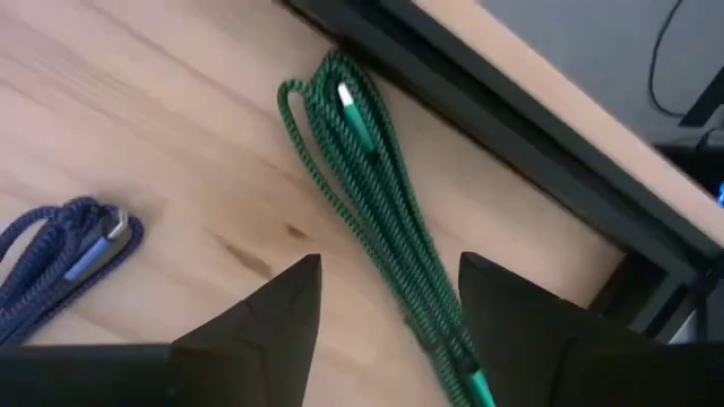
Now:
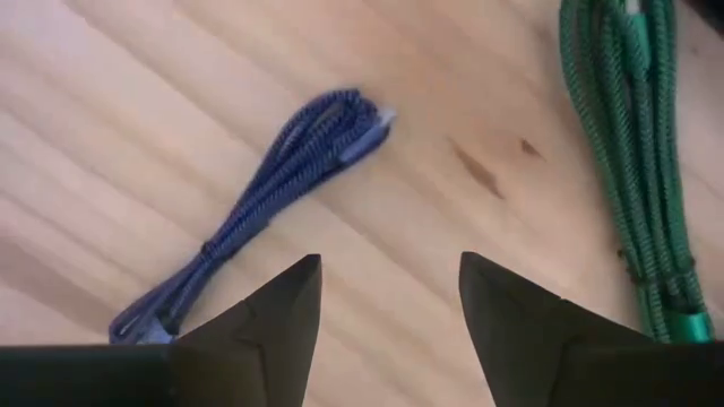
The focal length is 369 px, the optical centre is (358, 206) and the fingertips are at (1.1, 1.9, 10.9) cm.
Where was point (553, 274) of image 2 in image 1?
[355, 351]
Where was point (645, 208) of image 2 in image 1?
[409, 278]
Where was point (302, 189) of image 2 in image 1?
[47, 308]
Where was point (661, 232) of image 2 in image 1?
[430, 298]
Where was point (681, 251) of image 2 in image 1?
[453, 313]
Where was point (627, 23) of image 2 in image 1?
[331, 113]
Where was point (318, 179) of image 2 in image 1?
[64, 297]
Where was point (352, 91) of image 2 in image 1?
[82, 199]
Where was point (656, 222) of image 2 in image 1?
[423, 289]
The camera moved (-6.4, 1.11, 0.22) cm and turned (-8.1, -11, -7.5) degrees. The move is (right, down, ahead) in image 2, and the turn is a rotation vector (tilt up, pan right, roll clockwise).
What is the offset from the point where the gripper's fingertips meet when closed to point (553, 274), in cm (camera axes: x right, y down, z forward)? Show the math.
Same point in image 1: (355, 351)
Lens distortion: small
Corrected for the turn = (355, 351) rotated by (8.1, 11, 7.5) degrees = (410, 298)
Disparity in x = 410 - 553 = -143 px
Pixels from centre = 410 - 358 = 52 px
Depth = (focal length · move right - pixels from centre · move ahead) / disparity = (369 · (-6.4) - 52 · 0.22) / (-143) = (-2361.6 - 11.44) / (-143) = -2373.04 / (-143) = 16.6 cm
Right of the camera = (x - centre x) · depth / focal length = (553 - 358) · 16.6 / 369 = 8.8 cm
Down from the camera = (y - centre y) · depth / focal length = (274 - 206) · 16.6 / 369 = 3.1 cm
From the fingertips = (right, down, depth) - fingertips = (8.8, 3.1, 16.6) - (1.1, 1.9, 10.9) = (7.7, 1.2, 5.7) cm
Between the fingers? no
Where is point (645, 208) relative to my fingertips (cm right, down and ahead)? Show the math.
Same point in image 1: (409, 278)
Lens distortion: small
Corrected for the turn = (409, 278) rotated by (8.1, 11, 7.5) degrees = (475, 238)
Disparity in x = 475 - 645 = -170 px
Pixels from centre = 475 - 358 = 117 px
Depth = (focal length · move right - pixels from centre · move ahead) / disparity = (369 · (-6.4) - 117 · 0.22) / (-170) = (-2361.6 - 25.74) / (-170) = -2387.34 / (-170) = 14.0 cm
Right of the camera = (x - centre x) · depth / focal length = (645 - 358) · 14.0 / 369 = 10.9 cm
Down from the camera = (y - centre y) · depth / focal length = (208 - 206) · 14.0 / 369 = 0.1 cm
From the fingertips = (right, down, depth) - fingertips = (10.9, 0.1, 14.0) - (1.1, 1.9, 10.9) = (9.8, -1.8, 3.1) cm
Between the fingers? no
